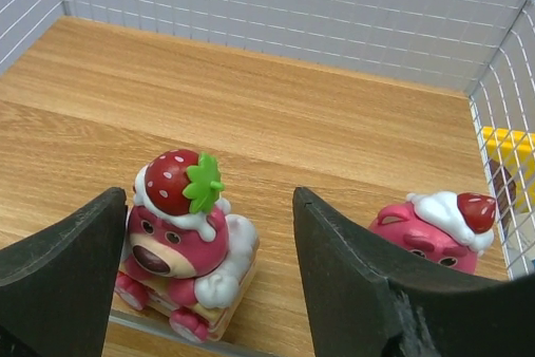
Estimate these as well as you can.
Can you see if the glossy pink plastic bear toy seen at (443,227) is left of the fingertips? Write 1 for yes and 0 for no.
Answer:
0
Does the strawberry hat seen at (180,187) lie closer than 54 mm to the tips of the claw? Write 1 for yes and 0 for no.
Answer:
1
